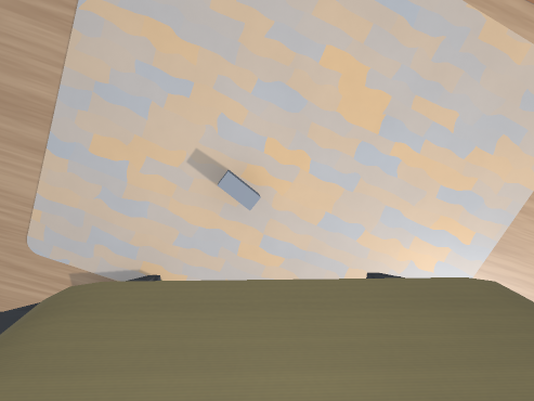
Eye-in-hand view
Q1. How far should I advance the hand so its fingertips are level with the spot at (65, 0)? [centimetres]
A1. 20.8 cm.

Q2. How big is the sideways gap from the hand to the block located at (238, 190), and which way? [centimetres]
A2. It comes to 1.2 cm to the left.

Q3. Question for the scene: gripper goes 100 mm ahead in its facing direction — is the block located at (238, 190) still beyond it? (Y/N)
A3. Y

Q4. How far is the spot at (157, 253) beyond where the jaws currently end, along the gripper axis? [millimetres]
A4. About 206 mm.

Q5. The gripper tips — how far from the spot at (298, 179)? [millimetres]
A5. 220 mm away.

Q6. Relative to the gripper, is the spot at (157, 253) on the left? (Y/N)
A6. Y

